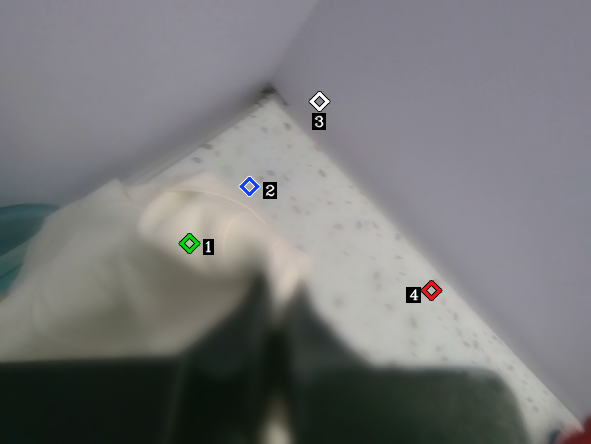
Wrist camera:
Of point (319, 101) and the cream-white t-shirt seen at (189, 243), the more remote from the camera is point (319, 101).
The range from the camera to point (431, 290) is 73.4 cm.
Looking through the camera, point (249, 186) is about 60.2 cm away.
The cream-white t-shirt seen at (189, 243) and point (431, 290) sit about 67.9 cm from each other.
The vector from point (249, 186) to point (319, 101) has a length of 24.5 cm.
